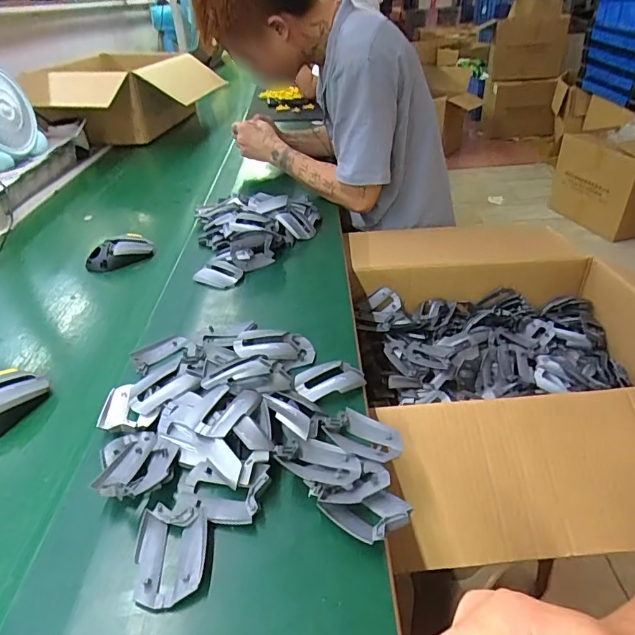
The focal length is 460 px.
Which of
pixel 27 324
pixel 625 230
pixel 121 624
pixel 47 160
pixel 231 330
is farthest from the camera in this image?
pixel 625 230

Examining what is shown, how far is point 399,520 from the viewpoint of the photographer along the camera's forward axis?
396mm

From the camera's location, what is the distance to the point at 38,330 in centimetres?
104.9

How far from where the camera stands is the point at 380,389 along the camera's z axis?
72.4 cm

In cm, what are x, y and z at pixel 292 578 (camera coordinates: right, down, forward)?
(-2.0, 21.4, 37.9)

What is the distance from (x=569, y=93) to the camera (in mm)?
2369

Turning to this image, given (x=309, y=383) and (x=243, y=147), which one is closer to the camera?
(x=309, y=383)

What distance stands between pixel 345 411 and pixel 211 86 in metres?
1.658

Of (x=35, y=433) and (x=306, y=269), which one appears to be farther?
(x=306, y=269)

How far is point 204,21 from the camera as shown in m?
0.921

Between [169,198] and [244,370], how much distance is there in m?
1.212

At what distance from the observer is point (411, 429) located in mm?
539

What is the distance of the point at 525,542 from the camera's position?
0.493 meters

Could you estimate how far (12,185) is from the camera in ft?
3.423

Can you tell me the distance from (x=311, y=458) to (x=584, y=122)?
2.605 m

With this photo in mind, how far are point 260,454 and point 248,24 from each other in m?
0.804

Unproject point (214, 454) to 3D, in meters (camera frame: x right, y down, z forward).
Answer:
(-0.099, 0.131, 0.443)

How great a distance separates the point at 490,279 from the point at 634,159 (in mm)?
1564

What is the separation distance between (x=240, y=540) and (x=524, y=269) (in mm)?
689

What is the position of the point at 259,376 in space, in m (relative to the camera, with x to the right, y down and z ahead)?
(-0.066, 0.066, 0.522)

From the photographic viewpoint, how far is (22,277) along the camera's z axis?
1.014 m

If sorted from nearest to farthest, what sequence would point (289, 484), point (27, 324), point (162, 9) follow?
point (289, 484) < point (27, 324) < point (162, 9)

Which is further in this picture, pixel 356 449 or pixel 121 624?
pixel 356 449
